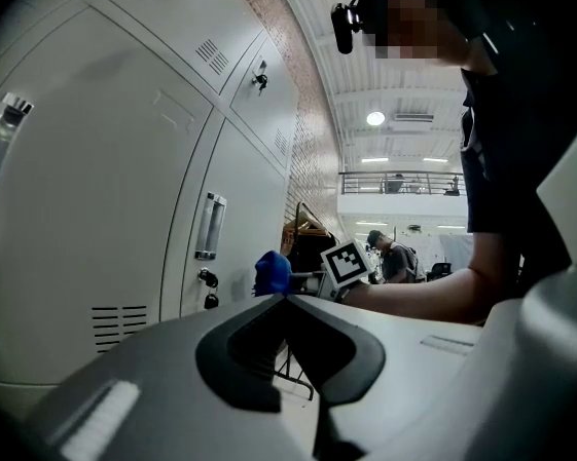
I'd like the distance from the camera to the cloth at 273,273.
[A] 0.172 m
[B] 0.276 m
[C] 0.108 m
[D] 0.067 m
[B] 0.276 m
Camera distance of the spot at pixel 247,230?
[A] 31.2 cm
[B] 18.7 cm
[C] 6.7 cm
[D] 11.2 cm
[A] 31.2 cm
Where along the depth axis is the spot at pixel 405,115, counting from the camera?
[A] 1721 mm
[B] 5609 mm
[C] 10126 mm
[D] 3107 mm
[D] 3107 mm
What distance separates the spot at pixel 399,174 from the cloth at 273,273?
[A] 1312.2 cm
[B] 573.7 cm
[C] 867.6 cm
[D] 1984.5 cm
[B] 573.7 cm
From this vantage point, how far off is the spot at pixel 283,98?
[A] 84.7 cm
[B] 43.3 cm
[B] 43.3 cm
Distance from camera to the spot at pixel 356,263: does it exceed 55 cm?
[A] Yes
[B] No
[B] No
